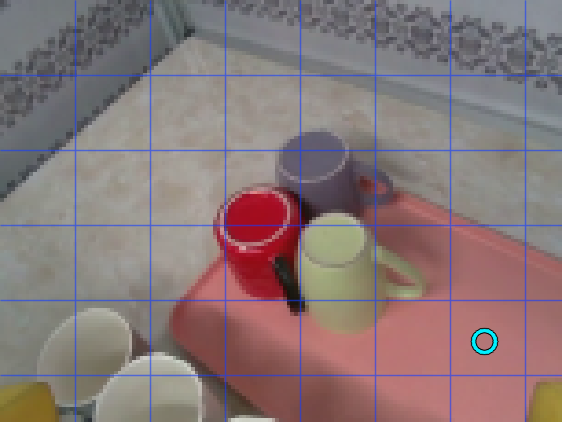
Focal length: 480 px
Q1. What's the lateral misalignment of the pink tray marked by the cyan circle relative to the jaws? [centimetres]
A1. 17.7 to the right

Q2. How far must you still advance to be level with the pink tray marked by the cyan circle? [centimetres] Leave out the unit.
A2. 27.2

